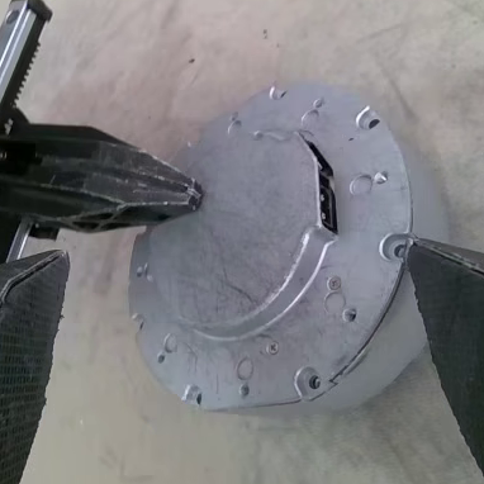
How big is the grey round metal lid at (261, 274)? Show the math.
True size: about 9.1 cm
Opposite edges: (199, 405), (347, 95)
Size in the image = sqrt((347 - 199)^2 + (405 - 95)^2) = 344 px
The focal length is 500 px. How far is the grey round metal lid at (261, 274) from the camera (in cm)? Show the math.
Distance from the camera = focal length * true size / size in the image = 500 * 9.1 / 344 = 13.2 cm
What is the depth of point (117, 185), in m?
0.136
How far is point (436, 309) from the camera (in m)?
0.089
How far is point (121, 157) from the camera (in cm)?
13.8
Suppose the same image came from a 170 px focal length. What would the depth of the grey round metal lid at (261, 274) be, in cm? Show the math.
Distance from the camera = focal length * true size / size in the image = 170 * 9.1 / 344 = 4.5 cm
